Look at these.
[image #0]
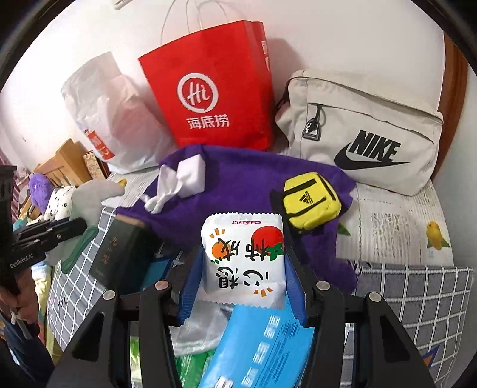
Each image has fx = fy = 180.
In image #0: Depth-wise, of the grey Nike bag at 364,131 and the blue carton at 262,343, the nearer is the blue carton.
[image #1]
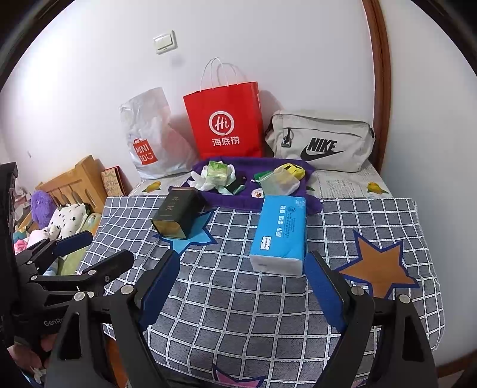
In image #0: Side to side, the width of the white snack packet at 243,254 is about 0.048 m.
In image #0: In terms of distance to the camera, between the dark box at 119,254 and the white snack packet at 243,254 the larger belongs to the dark box.
